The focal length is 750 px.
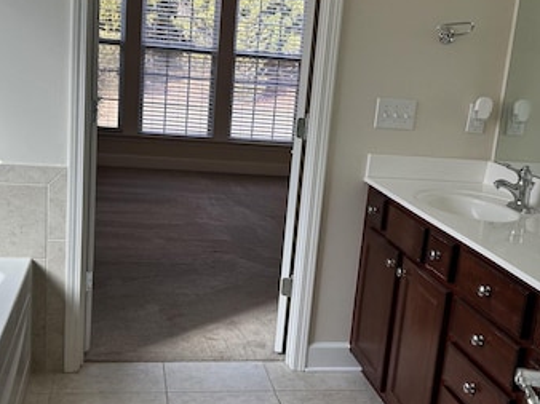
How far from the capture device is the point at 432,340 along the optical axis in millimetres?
2442

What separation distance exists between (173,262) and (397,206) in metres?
2.22

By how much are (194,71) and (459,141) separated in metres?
5.13

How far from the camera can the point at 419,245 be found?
2.60 meters

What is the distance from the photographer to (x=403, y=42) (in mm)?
3054

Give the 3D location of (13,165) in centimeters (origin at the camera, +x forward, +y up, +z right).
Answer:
(286, 14, -97)

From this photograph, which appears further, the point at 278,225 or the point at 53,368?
the point at 278,225

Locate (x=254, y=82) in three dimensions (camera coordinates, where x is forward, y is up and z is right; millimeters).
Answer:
(8082, 1271, -162)

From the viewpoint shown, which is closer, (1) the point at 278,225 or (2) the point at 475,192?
(2) the point at 475,192

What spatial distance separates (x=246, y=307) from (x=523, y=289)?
7.42ft

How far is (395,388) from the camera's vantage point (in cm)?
275

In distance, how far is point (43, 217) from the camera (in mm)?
2920

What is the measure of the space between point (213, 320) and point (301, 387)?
2.63ft

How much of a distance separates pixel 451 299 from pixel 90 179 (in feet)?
4.88

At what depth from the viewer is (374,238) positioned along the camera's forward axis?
3.05 metres

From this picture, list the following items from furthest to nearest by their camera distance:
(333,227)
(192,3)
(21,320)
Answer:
(192,3), (333,227), (21,320)

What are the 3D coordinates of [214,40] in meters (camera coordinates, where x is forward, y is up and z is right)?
(7.87, 1.66, -0.57)

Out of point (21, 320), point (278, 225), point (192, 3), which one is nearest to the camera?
point (21, 320)

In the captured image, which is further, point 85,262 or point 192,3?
point 192,3

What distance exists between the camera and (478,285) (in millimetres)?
2156

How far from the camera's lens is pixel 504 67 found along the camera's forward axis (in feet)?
10.3

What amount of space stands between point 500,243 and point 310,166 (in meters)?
1.08

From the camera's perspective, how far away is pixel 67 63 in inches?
111
